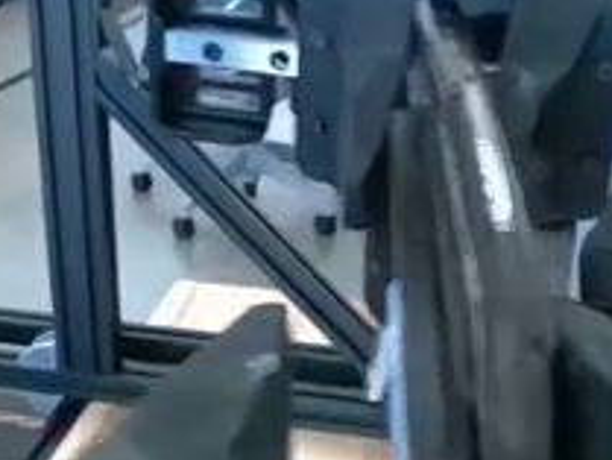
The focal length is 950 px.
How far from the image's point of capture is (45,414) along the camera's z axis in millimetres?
647

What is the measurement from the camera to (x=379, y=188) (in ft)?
0.610

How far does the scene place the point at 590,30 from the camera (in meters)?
0.218

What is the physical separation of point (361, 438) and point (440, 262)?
52.0 cm

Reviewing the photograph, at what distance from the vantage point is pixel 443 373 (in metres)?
0.098

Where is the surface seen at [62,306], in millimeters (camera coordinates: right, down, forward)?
(-155, 48, 613)

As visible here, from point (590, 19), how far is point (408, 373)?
143 mm

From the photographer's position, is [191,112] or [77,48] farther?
[77,48]

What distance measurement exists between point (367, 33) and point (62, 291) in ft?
1.393

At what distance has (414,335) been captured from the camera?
0.105m

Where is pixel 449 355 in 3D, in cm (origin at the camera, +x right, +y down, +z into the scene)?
(1.5, 1.3, 9.8)

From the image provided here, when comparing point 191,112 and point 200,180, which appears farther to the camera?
point 200,180

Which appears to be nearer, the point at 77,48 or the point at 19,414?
the point at 77,48

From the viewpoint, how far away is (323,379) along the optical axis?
0.642m

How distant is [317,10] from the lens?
0.792ft

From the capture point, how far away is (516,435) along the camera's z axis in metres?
0.089

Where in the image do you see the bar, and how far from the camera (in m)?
(458, 256), 0.100 m
